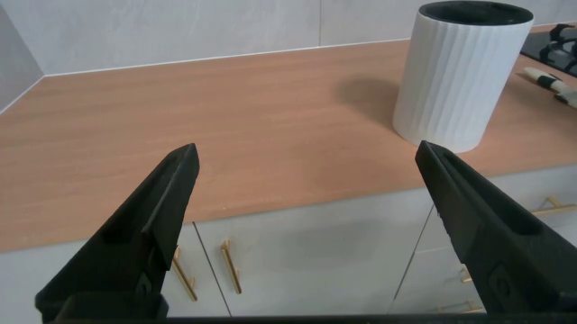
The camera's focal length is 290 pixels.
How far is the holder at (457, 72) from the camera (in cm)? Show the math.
Actual size ~ 13.7 cm
Edges: (406, 61), (504, 83)
Apparent size = sqrt((504 - 406)**2 + (83 - 61)**2) = 100 px
Depth = focal length * actual size / apparent size = 290 * 13.7 / 100 = 39.7 cm
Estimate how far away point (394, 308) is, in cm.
82.5
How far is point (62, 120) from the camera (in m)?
0.595
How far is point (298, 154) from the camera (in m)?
0.479
